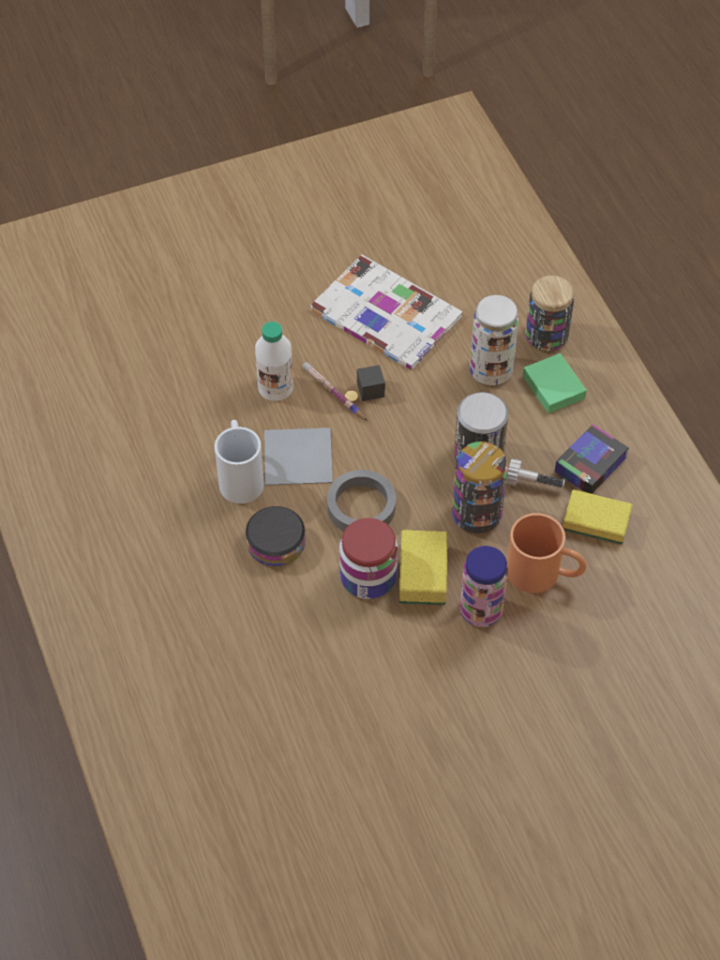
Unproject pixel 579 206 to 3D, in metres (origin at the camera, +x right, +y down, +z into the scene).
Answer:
(0.501, -0.622, 3.984)

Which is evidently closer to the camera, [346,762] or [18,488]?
[346,762]

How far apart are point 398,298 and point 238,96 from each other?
1594 mm

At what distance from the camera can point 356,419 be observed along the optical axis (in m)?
2.646

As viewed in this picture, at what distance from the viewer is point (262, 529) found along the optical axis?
2.492 meters

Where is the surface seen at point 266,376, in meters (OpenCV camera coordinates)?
(-0.140, -0.155, 2.620)

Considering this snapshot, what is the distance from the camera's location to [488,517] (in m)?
2.492

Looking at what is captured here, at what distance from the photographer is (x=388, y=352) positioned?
8.880ft

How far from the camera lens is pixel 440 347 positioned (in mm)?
2726

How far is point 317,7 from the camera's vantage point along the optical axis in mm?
4367

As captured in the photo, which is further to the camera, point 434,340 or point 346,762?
point 434,340

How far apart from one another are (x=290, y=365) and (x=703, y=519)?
65.1cm

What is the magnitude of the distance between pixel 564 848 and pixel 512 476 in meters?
0.566

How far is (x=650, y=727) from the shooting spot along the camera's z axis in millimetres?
2354

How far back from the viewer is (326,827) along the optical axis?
2272 millimetres

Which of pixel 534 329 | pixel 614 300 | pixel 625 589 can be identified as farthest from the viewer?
pixel 614 300

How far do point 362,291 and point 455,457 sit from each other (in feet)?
1.147
